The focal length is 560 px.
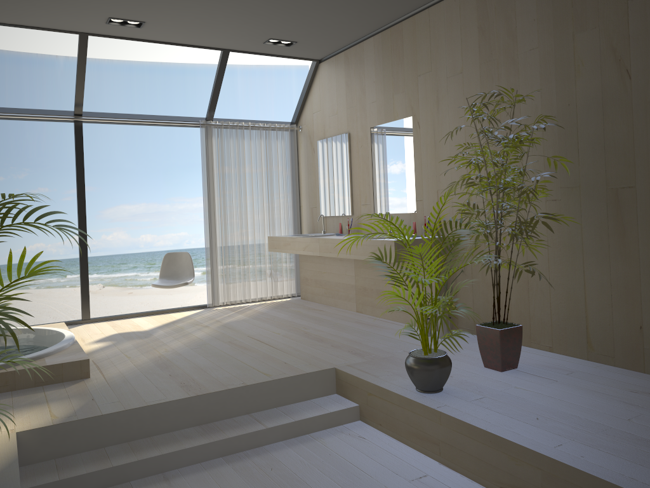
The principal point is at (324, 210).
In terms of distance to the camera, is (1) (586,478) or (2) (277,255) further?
(2) (277,255)

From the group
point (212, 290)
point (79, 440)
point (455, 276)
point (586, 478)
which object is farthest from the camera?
point (212, 290)

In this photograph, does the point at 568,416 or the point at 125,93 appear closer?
the point at 568,416

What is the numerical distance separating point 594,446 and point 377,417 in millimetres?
1271

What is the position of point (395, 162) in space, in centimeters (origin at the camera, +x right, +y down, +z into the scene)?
(66, -44, 526)

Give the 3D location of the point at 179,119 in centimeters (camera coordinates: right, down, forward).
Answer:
(-161, -100, 623)

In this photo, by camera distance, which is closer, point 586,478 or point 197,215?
point 586,478

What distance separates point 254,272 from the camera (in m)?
6.50

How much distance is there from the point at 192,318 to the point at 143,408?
2.72 metres

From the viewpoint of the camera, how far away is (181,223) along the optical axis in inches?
636

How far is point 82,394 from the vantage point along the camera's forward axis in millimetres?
3334

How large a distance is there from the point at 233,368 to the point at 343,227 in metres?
2.61

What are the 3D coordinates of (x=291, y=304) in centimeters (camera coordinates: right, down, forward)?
(-39, 107, 639)

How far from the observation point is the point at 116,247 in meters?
15.5

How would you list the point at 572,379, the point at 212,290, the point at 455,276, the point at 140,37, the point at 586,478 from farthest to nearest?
the point at 212,290, the point at 140,37, the point at 455,276, the point at 572,379, the point at 586,478

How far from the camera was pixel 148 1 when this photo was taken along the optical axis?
4476 mm

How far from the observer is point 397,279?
10.4 ft

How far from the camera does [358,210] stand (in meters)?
5.83

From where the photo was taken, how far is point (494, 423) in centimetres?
261

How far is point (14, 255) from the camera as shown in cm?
1436

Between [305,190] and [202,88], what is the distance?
10672 millimetres

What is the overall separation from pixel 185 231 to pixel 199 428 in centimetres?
1345

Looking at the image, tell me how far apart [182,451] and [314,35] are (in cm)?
398
